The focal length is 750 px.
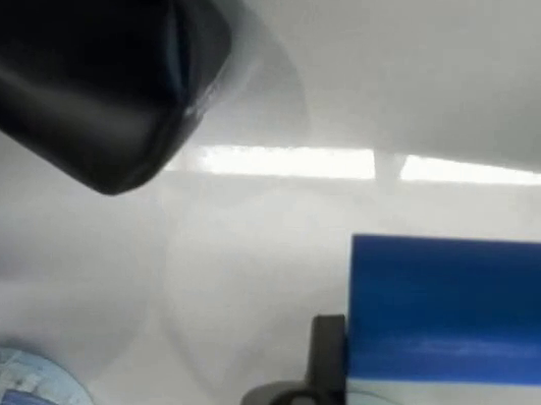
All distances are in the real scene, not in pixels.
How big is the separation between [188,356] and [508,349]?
0.135 metres

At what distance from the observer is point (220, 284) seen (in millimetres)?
235

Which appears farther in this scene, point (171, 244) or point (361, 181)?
point (171, 244)

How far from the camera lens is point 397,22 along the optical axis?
189mm

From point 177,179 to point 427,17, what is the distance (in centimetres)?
8.5

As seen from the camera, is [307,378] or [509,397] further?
[509,397]

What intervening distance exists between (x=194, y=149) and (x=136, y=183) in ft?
0.140

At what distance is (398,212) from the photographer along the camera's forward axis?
210 millimetres

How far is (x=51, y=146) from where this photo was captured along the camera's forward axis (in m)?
0.167

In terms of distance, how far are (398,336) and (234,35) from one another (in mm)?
98

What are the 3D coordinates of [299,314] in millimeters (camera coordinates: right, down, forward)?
(9, 35, 232)

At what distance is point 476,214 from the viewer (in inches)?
8.05

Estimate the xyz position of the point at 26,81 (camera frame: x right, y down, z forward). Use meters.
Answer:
(-0.048, -0.024, 0.157)

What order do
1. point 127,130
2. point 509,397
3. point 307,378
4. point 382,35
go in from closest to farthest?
point 307,378
point 127,130
point 382,35
point 509,397

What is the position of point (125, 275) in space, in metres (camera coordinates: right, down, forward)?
(-0.045, 0.023, 0.242)

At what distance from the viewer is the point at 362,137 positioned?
0.670 feet

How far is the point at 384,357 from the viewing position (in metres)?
0.143

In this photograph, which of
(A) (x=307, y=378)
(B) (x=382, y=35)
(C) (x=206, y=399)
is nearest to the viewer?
(A) (x=307, y=378)

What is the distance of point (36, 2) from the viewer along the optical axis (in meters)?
0.156

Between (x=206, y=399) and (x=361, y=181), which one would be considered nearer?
(x=361, y=181)

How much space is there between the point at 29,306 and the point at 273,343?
0.083 metres

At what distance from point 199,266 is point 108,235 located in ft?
0.096

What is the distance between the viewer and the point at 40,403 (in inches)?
9.68
